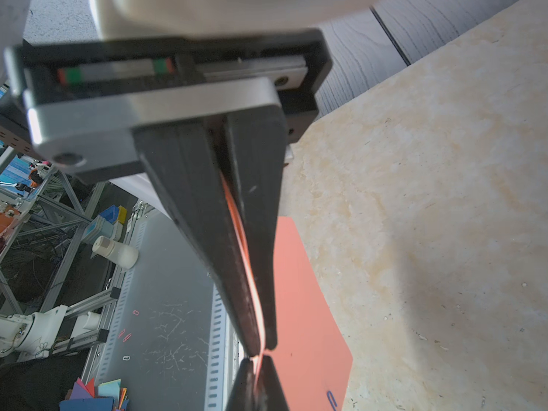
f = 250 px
farther from camera: pixel (55, 392) than pixel (274, 59)?
Answer:
yep
Need depth of pixel (44, 318) from the camera. (Unit: metres) Digits only.
Answer:
0.716
What's the spatial distance between pixel (44, 318) and pixel (55, 392), in metres? Digits only.
Answer:
0.220
distance camera pixel (145, 287)
(Unit: metres) Digits only.
Answer:
0.631
For this image, determine the depth of pixel (79, 339). (Unit: metres) Digits only.
Answer:
0.629
What's the distance to pixel (114, 169) from the camera position, in metres? Digits only.
Answer:
0.083
Does pixel (266, 116) lie beyond 0.04 metres of the camera?
Answer:
yep
